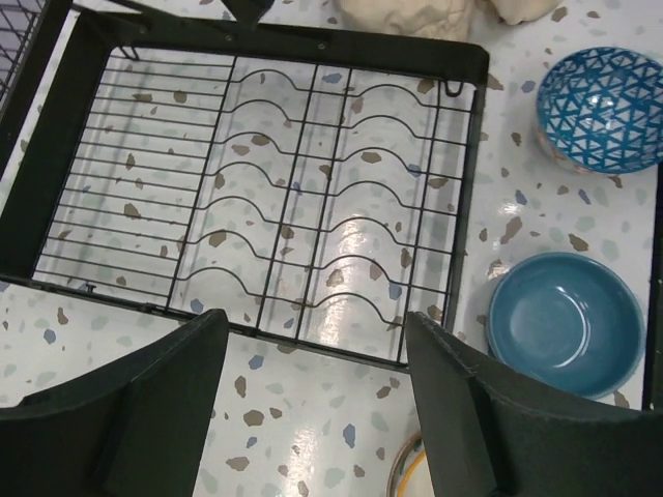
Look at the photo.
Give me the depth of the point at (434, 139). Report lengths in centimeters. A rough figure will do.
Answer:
40 cm
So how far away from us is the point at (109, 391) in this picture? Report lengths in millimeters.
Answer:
75 mm
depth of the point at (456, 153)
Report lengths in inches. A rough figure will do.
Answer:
16 in
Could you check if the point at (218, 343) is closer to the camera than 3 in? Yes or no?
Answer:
No
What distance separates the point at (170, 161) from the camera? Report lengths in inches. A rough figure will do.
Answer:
17 in
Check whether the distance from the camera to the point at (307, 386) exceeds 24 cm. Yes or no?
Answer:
Yes
